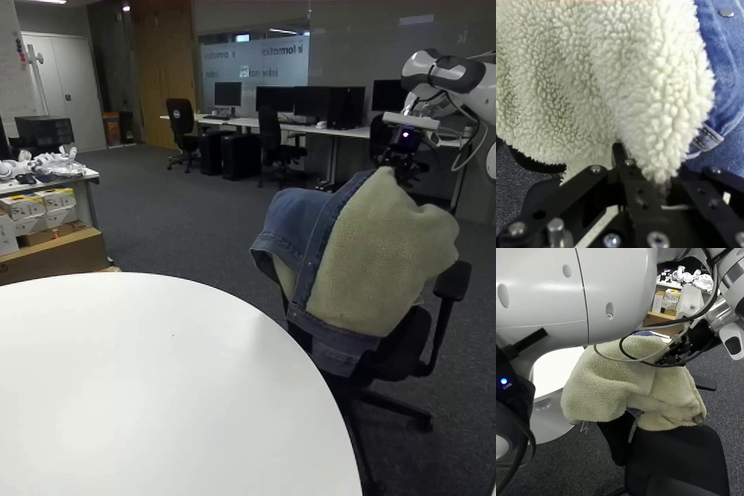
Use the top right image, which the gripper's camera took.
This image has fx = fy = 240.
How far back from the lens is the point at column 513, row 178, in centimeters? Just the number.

103.8

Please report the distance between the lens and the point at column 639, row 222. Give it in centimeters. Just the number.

7.9

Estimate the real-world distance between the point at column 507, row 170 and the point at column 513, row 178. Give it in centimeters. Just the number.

4.4

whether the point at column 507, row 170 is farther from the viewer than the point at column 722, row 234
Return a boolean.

true

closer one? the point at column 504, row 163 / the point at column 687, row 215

point at column 687, row 215

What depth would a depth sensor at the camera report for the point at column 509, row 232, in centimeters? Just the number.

7.6

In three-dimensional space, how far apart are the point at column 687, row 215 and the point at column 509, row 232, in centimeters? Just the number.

6.6

